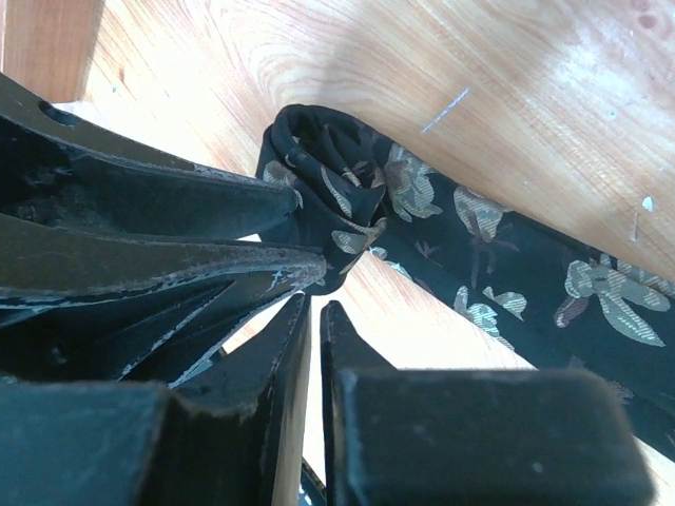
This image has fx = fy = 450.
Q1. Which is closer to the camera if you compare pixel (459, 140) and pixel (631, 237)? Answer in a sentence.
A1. The closer one is pixel (631, 237).

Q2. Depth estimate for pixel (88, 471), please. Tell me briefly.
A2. Somewhere near 30 millimeters.

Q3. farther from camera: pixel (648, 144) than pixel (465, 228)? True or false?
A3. False

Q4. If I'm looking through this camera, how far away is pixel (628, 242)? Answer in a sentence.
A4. It's about 142 millimeters away.

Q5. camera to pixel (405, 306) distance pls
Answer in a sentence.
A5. Pixel (405, 306) sits about 201 millimeters away.

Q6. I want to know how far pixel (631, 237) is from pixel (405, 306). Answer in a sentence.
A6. That's roughly 91 millimeters.

